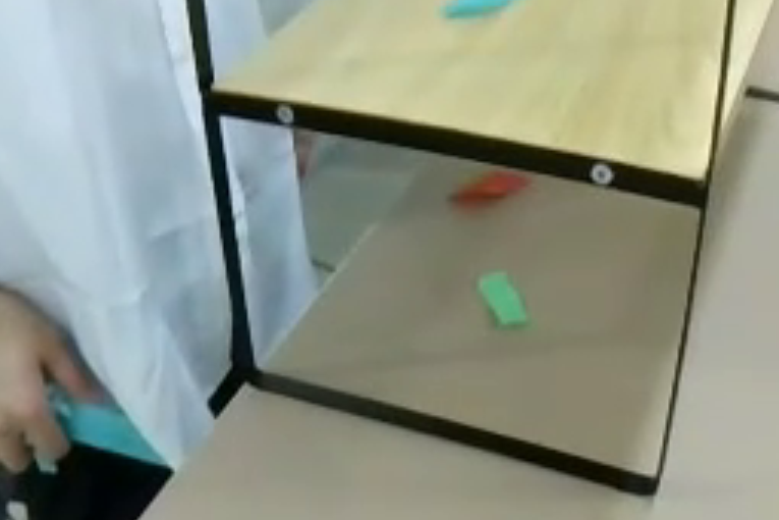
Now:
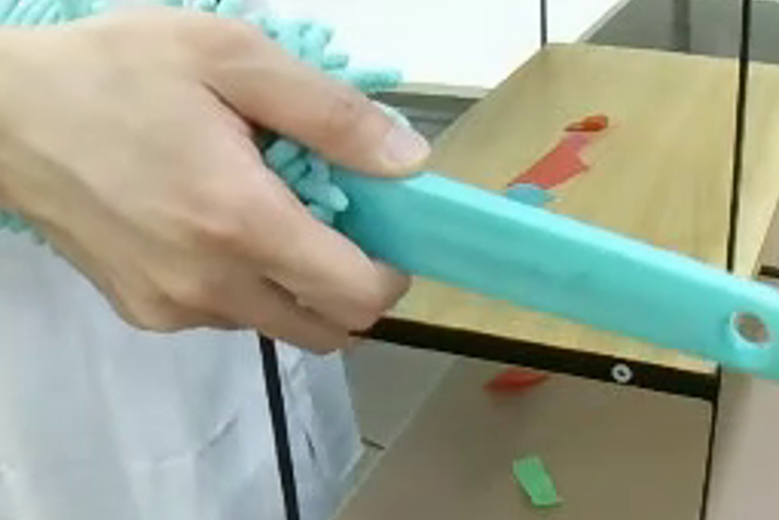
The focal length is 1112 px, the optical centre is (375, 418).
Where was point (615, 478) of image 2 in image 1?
[587, 297]
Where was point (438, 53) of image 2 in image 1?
out of view
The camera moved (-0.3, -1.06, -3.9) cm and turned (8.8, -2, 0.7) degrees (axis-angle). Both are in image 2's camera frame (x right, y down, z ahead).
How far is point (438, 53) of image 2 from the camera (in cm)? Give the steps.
In image 1: out of view, so can't triangulate
Estimated depth ≈ 128.2 cm
